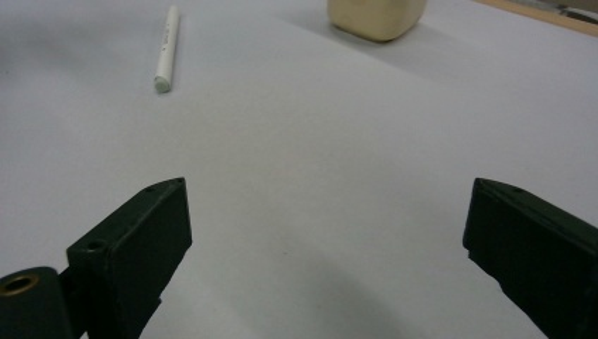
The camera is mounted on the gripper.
The cup at pixel (378, 16) — depth? Report lengths in meters.
Answer: 0.272 m
Is pixel (154, 28) farther from the camera than pixel (385, 21), or is it the other way around?
Answer: pixel (154, 28)
For my depth test, please say which of pixel (282, 204) and pixel (171, 31) is the farther object.
Answer: pixel (171, 31)
Taking depth into account, what's the distance between the cup at pixel (378, 16) and the pen at pixel (167, 45)? Report lengths in meters.
Answer: 0.191 m
What's the spatial distance between pixel (171, 31) and pixel (154, 28)? Report lengths in meters.
Answer: 0.042 m
how far away is the pen at pixel (167, 45) from the camera in this shot
Report lengths in meters.
Answer: 0.273 m
Pixel (385, 235) is how far from the camera? Report lengths in meters.
Answer: 0.163 m
